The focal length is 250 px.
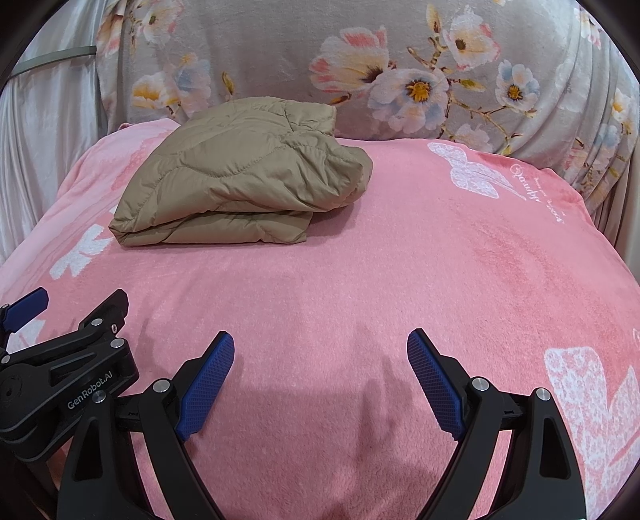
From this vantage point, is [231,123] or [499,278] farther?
[231,123]

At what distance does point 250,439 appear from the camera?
0.105m

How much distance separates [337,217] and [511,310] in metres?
0.203

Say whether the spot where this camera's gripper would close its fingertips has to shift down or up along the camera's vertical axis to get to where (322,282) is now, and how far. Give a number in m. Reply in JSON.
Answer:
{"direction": "up", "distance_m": 0.026}

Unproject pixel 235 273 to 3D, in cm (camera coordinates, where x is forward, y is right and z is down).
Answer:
(20.0, -7.3, 0.4)

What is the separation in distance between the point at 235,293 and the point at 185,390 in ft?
0.395

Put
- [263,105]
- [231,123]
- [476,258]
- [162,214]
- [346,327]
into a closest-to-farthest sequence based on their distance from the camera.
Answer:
[346,327] < [162,214] < [476,258] < [231,123] < [263,105]

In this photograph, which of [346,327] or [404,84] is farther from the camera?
[404,84]

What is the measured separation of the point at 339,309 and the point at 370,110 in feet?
1.778

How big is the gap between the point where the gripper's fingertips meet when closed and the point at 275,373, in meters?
0.039

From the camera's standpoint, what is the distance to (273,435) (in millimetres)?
108

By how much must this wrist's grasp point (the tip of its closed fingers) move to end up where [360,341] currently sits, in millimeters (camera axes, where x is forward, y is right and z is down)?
(26, 24, 10)

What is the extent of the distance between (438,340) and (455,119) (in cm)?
64.2

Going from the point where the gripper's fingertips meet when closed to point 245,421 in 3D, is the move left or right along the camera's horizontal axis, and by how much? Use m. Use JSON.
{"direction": "left", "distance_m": 0.043}

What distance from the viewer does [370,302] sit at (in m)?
0.180

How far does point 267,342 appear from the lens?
0.153 m

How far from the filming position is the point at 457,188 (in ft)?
1.208

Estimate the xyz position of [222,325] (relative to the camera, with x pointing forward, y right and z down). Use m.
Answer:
(0.160, -0.070, 0.039)

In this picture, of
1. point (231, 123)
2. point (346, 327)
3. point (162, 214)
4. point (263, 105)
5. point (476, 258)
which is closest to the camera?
point (346, 327)

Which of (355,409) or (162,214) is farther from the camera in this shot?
(162,214)

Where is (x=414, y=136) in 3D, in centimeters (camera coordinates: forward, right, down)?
(57.4, 24.9, -36.0)

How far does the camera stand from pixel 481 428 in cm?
4.9

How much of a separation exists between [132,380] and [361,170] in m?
0.209

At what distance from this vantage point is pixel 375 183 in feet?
1.157

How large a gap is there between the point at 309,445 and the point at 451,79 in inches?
28.48

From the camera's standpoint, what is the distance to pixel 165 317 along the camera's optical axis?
0.161 meters

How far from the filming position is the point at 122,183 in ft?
1.250
